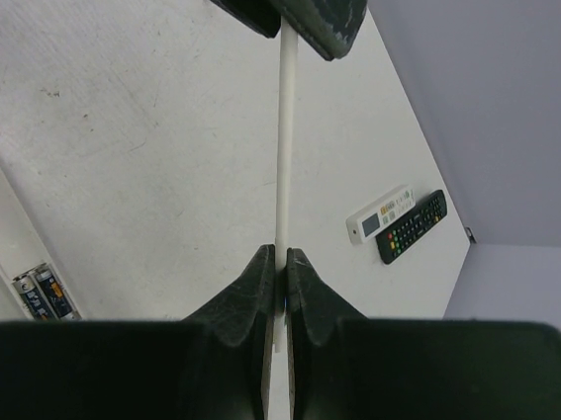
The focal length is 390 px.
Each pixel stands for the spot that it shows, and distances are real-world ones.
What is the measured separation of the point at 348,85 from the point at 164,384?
0.527 metres

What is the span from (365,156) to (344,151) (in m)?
0.046

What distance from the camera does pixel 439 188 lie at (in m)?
0.691

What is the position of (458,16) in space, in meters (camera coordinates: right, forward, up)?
(0.248, 0.529, 0.270)

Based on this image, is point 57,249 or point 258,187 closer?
point 57,249

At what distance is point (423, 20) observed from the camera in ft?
1.834

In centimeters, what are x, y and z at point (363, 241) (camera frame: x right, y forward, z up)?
(10.7, 50.2, -4.1)

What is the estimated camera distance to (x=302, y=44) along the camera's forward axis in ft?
1.504

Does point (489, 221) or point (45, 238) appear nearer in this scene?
point (45, 238)

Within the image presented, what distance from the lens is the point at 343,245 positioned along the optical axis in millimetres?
504

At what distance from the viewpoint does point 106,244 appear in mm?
306

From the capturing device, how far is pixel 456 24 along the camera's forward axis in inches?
21.13

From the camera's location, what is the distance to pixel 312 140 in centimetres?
46.6

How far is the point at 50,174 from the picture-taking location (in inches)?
11.04

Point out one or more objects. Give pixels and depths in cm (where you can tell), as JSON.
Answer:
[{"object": "thin white battery cover", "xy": [286, 136]}, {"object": "white remote control", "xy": [7, 225], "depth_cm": 24.2}]

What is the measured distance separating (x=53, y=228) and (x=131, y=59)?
149 mm
